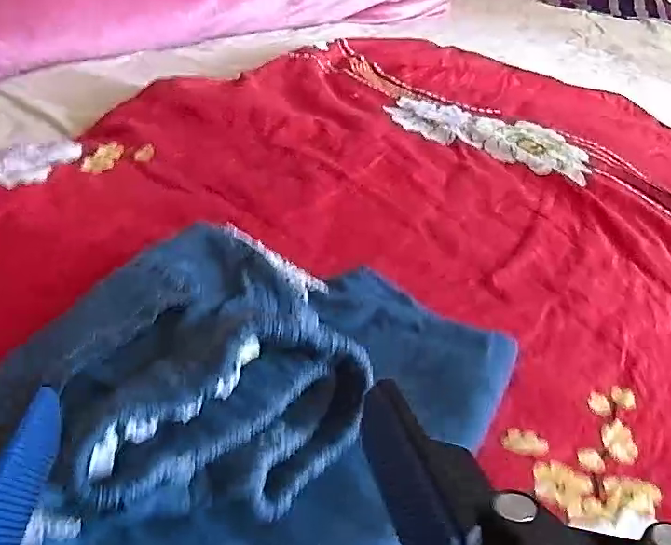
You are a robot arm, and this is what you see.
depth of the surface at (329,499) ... 21 cm
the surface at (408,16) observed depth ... 94 cm
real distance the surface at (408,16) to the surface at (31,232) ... 80 cm
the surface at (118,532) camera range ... 20 cm
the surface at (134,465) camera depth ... 18 cm
